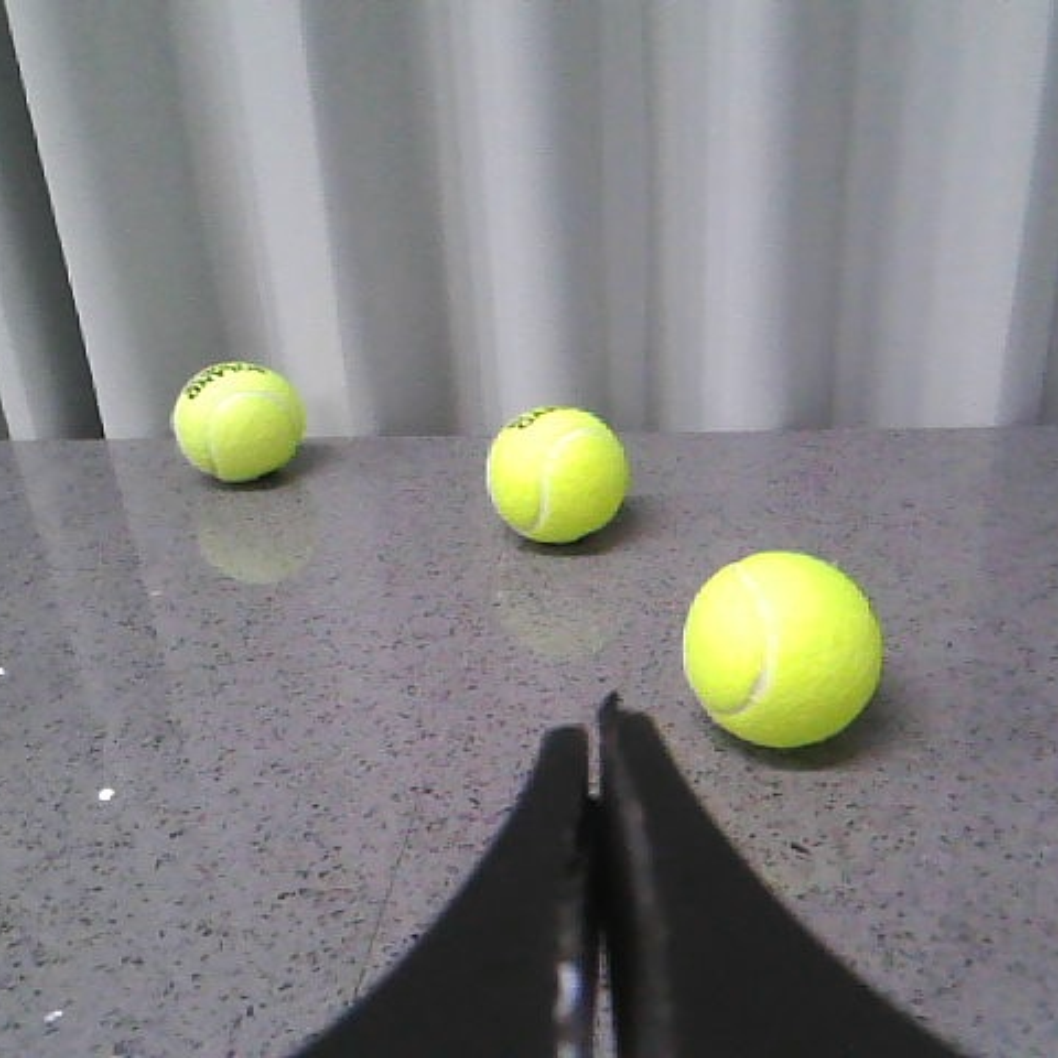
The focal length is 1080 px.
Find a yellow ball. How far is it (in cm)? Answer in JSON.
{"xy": [779, 649], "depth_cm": 35.1}
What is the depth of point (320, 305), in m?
0.648
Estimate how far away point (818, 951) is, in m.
0.073
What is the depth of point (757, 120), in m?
0.603
